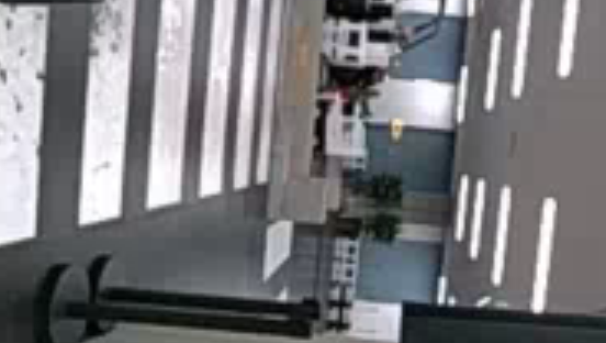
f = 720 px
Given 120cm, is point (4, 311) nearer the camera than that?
No
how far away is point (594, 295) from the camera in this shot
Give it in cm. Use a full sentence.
Looking through the camera, point (594, 295) is about 488.7cm away.
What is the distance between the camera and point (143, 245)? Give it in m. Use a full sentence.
Along the camera's viewing axis, point (143, 245) is 3.368m out.
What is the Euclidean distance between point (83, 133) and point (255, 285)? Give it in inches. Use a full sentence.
distance from point (83, 133) to point (255, 285) is roughly 162.0in
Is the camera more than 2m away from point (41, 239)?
Yes
